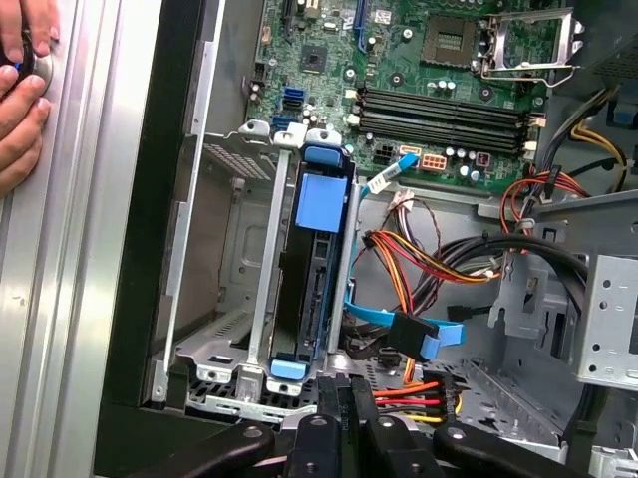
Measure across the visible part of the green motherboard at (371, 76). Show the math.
Physical span: about 24.2 cm
Opposite edges: (256, 62), (545, 99)
Apparent span = sqrt((545 - 256)^2 + (99 - 62)^2) = 291 px
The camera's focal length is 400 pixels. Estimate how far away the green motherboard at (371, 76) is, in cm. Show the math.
Distance from the camera = focal length * physical span / apparent span = 400 * 24.2 / 291 = 33.3 cm
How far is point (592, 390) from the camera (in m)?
0.198
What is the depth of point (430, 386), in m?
0.171
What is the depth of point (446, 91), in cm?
32.9
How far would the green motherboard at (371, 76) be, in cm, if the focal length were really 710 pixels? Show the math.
Distance from the camera = focal length * physical span / apparent span = 710 * 24.2 / 291 = 59.0 cm
